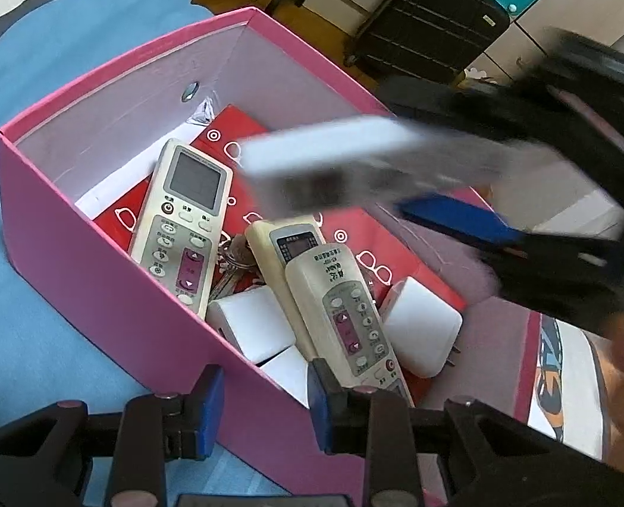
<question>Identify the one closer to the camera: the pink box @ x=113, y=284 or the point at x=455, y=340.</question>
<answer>pink box @ x=113, y=284</answer>
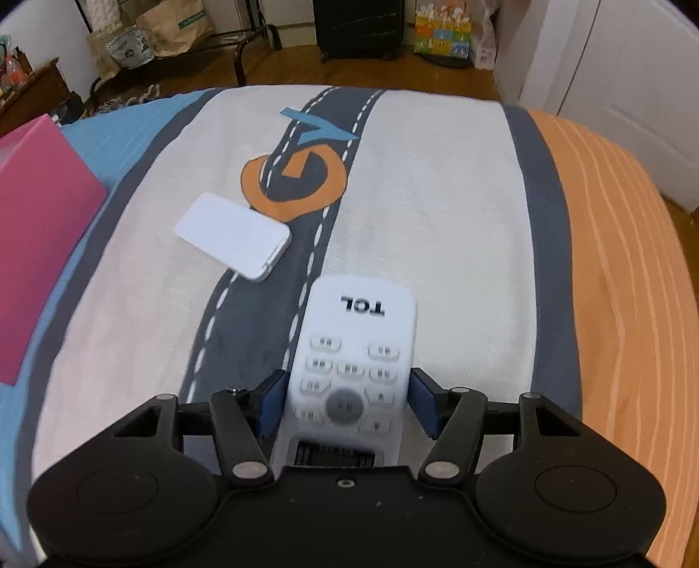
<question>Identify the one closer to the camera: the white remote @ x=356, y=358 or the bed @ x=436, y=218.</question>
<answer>white remote</answer>
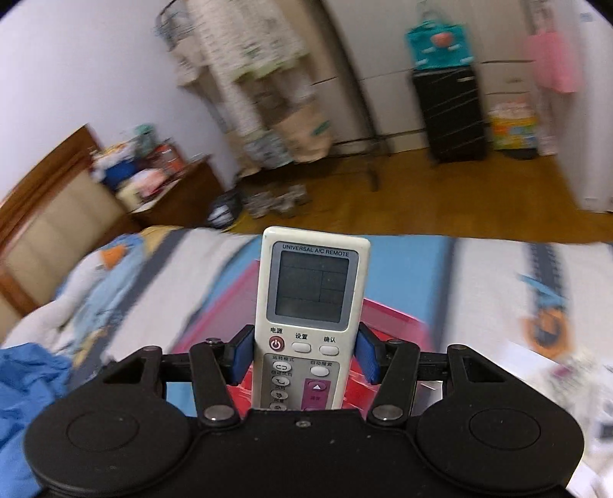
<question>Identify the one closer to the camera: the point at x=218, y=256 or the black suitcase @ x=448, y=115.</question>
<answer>point at x=218, y=256</answer>
